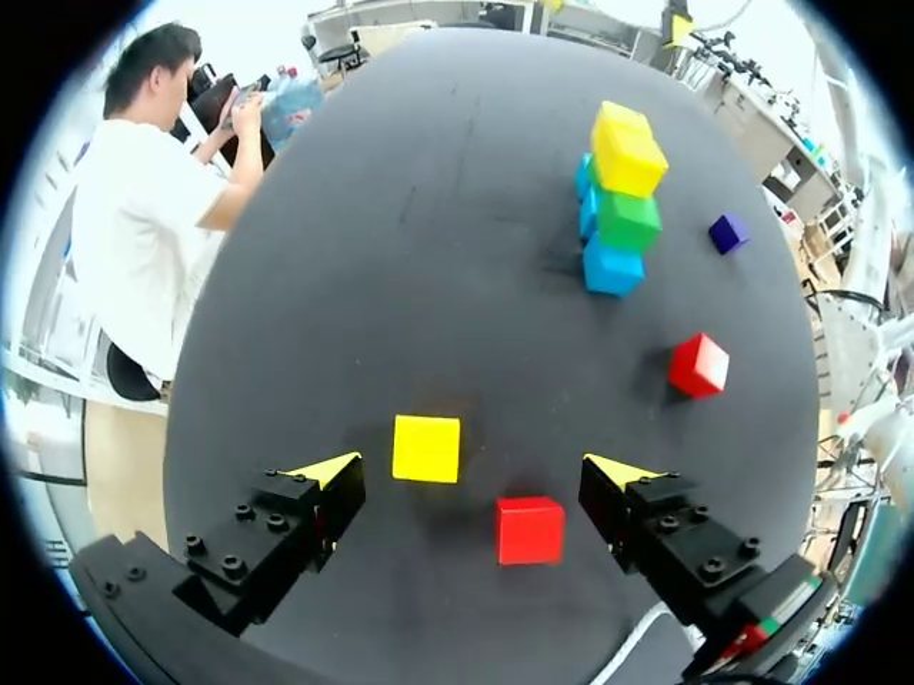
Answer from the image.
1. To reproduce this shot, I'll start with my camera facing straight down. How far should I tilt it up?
17 degrees
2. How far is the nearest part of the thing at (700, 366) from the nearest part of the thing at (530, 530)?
11.2 centimetres
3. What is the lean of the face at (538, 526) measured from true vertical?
88 degrees
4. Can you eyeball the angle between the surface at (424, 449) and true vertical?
89 degrees
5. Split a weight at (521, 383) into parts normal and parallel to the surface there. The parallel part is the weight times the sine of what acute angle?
0 degrees
